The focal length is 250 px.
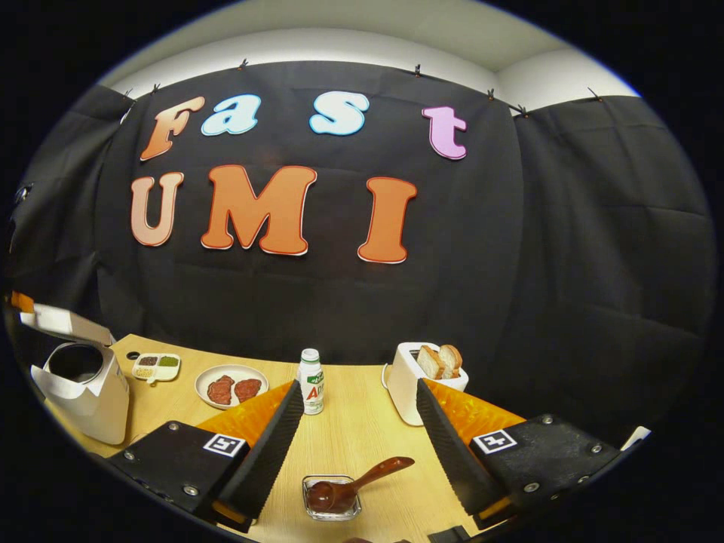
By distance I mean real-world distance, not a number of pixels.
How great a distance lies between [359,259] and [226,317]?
0.497 meters

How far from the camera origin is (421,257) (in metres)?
0.788

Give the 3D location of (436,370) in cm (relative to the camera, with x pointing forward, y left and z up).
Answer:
(42.7, -14.9, -22.2)

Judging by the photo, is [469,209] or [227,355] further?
[469,209]

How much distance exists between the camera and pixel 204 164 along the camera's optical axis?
571 millimetres

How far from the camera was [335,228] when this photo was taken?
717mm

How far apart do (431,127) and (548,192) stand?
1.755ft

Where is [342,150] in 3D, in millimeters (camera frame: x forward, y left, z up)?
(670, 58, 432)

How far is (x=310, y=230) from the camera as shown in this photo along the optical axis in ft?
2.307

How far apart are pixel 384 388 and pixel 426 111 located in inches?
41.94

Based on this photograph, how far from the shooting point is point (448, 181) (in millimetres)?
753

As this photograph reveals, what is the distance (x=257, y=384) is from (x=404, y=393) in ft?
1.243

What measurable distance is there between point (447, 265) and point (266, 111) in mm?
873

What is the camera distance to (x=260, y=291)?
2.332 ft

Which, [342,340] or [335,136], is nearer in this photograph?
[335,136]

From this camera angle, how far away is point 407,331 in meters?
0.835

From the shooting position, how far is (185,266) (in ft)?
2.095

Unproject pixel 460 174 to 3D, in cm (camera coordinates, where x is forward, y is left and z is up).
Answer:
(75.4, -35.6, 39.7)

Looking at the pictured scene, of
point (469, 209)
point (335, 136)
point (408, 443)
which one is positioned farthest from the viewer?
point (469, 209)

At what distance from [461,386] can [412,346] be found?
0.183 m

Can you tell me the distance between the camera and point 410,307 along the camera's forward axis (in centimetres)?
81.7

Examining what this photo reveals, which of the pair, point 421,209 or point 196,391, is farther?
point 421,209

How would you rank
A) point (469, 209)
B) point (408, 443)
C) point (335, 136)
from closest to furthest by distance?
point (408, 443)
point (335, 136)
point (469, 209)
